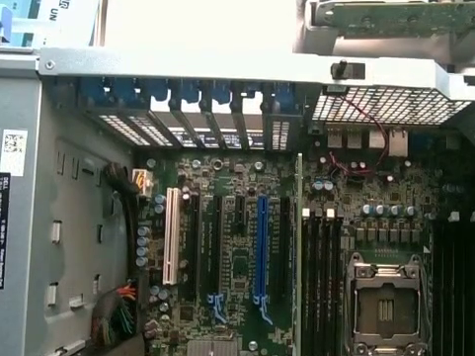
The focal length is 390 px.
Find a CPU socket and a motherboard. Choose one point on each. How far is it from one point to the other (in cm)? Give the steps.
CPU socket: at (384, 295), depth ≈ 35.8 cm
Motherboard: at (332, 250), depth ≈ 36.0 cm
Gap in the image plane ≈ 6.3 cm
Depth gap = 36.0 − 35.8 = 0.2 cm
Distance = √(gap in the image plane² + depth gap²) = √(6.3² + 0.2²) = 6.3 cm
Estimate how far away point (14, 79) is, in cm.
21.7
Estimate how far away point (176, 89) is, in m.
0.250
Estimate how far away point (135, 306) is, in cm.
33.2
